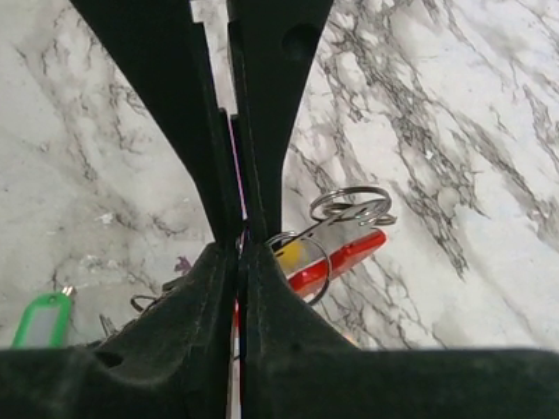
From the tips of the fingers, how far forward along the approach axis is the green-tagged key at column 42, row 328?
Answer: 2.3 cm
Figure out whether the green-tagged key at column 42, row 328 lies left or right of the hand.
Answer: left
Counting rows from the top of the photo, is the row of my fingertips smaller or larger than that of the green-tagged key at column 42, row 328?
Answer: smaller
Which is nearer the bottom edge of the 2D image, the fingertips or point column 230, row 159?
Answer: the fingertips
